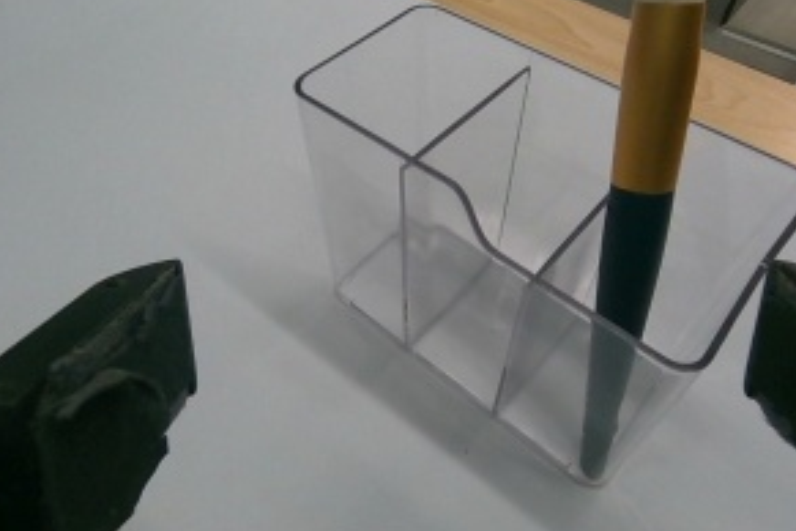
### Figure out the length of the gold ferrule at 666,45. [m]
0.045 m

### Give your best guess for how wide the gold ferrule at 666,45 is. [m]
0.016 m

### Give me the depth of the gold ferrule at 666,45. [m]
0.135 m

